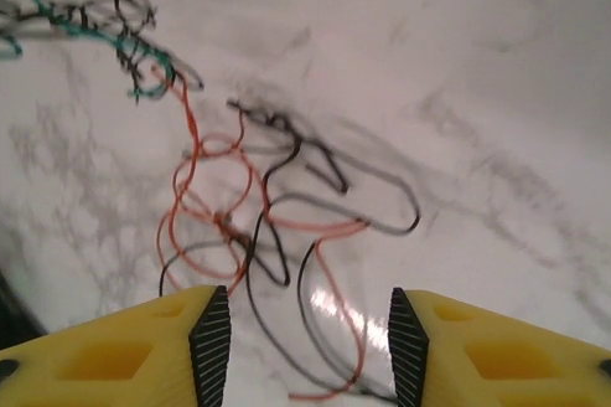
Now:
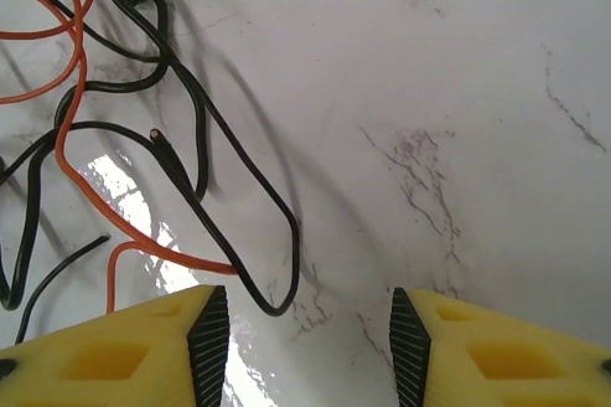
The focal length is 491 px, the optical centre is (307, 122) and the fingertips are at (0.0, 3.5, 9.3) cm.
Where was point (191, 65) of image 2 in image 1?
[311, 136]
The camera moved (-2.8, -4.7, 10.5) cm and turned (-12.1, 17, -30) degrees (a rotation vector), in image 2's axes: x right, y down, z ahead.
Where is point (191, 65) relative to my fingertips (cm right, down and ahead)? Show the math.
Match in image 1: (311, 136)
Lens distortion: small
With the camera's turn undone = (311, 136) rotated by (12.1, -17, 30) degrees = (186, -5)
Disparity in y = -5 - 65 = -70 px
Pixels from centre = -5 - 122 = -127 px
Depth = (focal length * move down - pixels from centre * move ahead) / disparity = (491 * (-4.7) - (-127) * 10.5) / (-70) = (-2307.7 - (-1333.5)) / (-70) = -974.2 / (-70) = 13.9 cm
Right of the camera = (x - centre x) * depth / focal length = (191 - 307) * 13.9 / 491 = -3.3 cm
Down from the camera = (y - centre y) * depth / focal length = (65 - 122) * 13.9 / 491 = -1.6 cm
From the fingertips = (right, down, depth) - fingertips = (-3.3, -1.6, 13.9) - (0.0, 3.5, 9.3) = (-3.3, -5.1, 4.6) cm
Between the fingers? no
